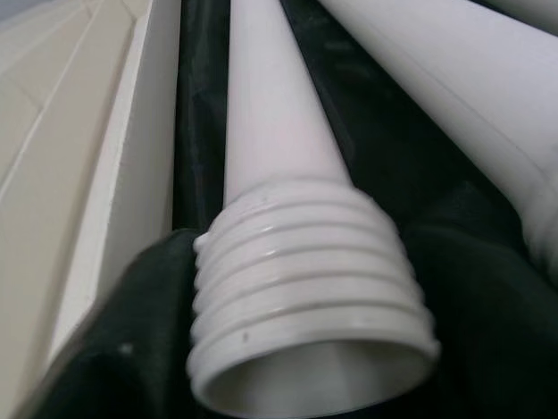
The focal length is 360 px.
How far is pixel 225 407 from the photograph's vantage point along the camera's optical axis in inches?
2.45

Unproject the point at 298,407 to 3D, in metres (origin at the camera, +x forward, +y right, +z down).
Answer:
(0.068, 0.004, 0.037)

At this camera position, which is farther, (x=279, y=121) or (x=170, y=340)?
(x=279, y=121)

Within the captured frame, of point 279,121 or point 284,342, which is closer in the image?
point 284,342

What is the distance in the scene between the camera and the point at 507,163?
9.0 cm

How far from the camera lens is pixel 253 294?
0.058m

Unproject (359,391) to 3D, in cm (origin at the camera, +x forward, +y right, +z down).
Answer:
(7.0, 1.6, 3.5)

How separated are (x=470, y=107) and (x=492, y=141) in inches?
0.57

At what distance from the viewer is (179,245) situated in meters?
0.076

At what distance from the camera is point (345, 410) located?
68 millimetres

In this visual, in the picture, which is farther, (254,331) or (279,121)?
(279,121)

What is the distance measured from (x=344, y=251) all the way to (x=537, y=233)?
0.155 feet

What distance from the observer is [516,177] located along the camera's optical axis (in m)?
0.087

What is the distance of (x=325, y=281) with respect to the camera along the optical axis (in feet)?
0.189

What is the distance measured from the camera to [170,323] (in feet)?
0.199

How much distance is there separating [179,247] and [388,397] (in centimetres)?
5.1

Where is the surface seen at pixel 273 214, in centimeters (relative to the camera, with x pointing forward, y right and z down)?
(6.7, -0.1, 0.1)

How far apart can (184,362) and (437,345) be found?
4.4 cm

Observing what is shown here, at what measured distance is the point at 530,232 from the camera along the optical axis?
79 mm

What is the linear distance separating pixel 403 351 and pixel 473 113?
0.238ft
